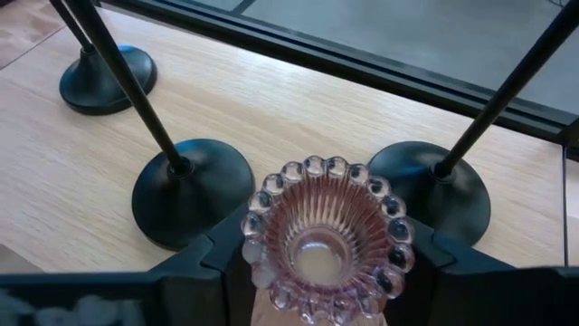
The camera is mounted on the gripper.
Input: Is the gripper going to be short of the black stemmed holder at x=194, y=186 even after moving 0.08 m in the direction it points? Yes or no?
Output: No.
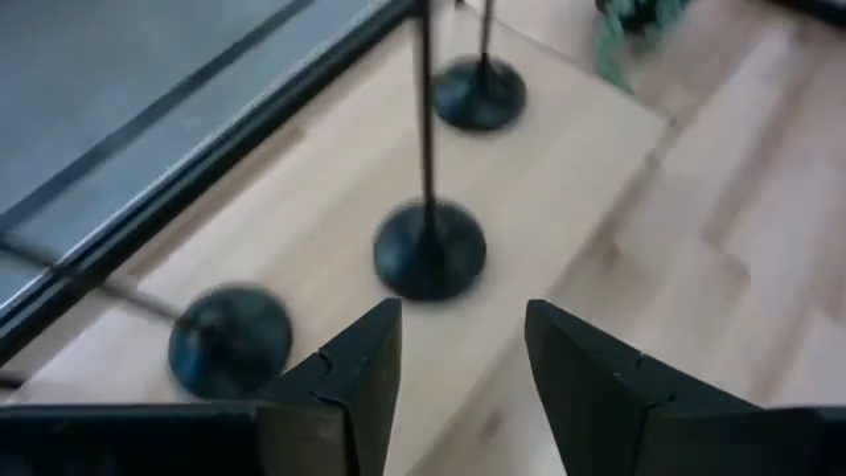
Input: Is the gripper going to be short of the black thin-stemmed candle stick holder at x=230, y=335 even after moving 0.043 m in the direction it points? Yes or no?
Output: Yes.
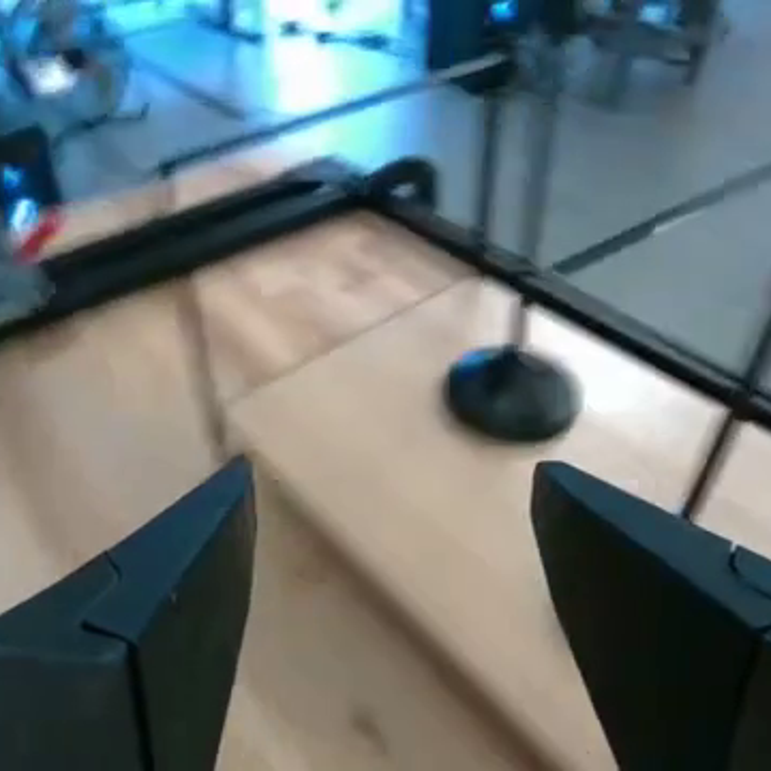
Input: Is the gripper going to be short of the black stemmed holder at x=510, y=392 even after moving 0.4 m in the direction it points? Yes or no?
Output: No.
